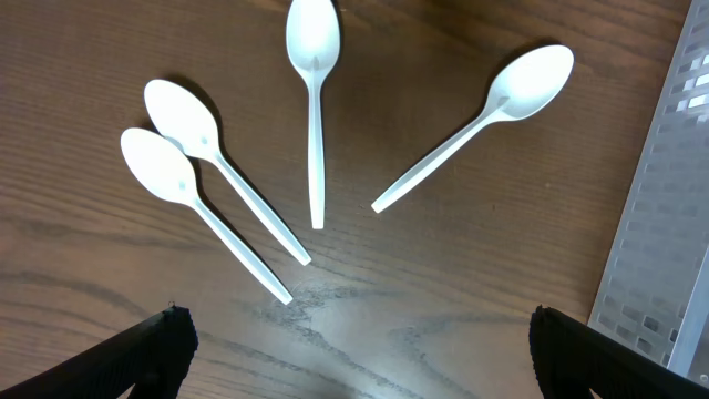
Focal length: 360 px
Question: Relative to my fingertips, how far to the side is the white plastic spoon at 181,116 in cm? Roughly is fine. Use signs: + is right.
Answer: -13

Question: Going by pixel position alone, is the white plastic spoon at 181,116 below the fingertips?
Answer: no

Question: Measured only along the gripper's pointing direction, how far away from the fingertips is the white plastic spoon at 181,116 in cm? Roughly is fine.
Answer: 18

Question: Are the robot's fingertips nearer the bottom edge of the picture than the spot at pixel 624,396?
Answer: no

